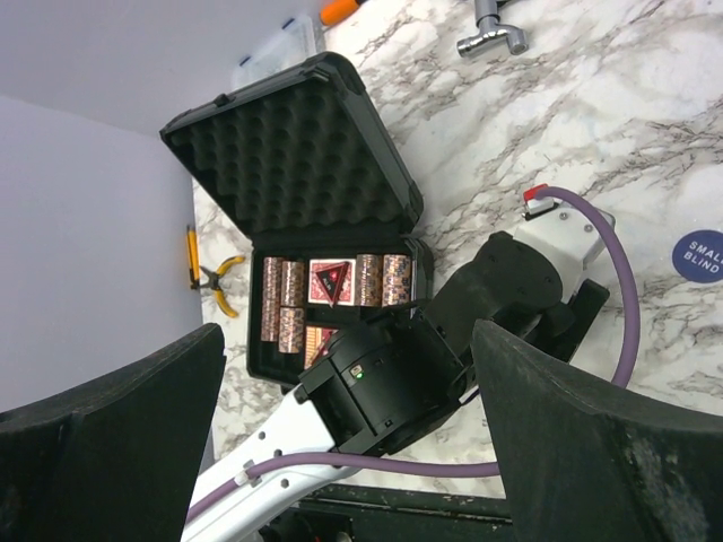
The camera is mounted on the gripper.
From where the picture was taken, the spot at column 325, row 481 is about 11.0 in away.
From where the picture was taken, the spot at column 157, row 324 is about 34.7 in away.
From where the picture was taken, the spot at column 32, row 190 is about 30.2 in away.
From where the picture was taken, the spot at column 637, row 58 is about 17.1 in away.
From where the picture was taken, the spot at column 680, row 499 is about 2.2 in away.
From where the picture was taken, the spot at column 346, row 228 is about 23.4 in away.
